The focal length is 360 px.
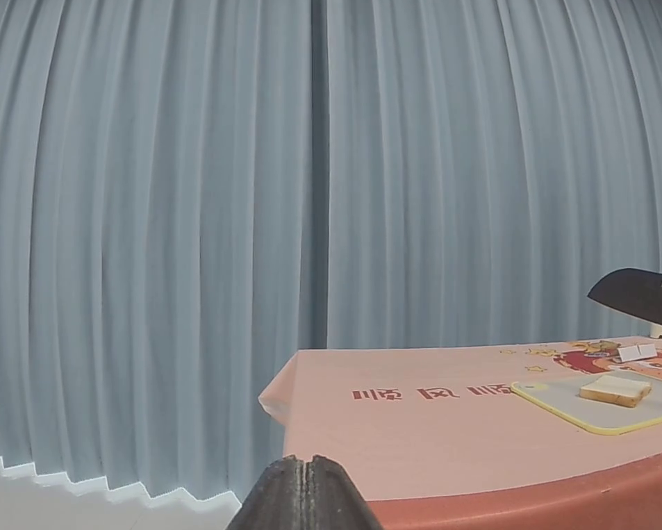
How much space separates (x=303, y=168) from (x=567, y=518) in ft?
4.036

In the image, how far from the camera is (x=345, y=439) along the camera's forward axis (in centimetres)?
33.5

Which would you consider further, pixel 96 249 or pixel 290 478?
pixel 96 249

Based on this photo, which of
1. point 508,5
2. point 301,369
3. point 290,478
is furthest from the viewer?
point 508,5

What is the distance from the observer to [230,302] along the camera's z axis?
4.205 feet

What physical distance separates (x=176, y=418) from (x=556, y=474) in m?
1.400

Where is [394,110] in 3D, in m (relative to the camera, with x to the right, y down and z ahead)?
(0.253, -0.598, 1.344)

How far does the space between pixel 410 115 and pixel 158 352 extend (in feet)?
4.457

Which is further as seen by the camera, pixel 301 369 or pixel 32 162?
pixel 32 162

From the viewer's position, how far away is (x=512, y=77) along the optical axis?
1.393 m

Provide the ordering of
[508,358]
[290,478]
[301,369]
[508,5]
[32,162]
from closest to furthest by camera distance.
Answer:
[290,478]
[301,369]
[508,358]
[32,162]
[508,5]

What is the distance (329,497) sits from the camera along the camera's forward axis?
0.213 ft

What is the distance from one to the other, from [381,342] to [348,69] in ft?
3.421

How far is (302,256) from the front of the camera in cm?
126.1

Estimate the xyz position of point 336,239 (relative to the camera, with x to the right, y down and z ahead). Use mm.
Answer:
(19, -88, 1269)

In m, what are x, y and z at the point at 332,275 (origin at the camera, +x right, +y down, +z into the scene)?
(0.004, 0.036, 1.251)

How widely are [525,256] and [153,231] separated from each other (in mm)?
1460

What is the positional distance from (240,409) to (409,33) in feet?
5.472

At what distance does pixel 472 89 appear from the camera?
1.372 meters

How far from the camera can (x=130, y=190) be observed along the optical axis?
1290mm

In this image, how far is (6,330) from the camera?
1194 mm

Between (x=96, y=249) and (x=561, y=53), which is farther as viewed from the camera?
(x=561, y=53)

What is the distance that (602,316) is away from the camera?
1412mm
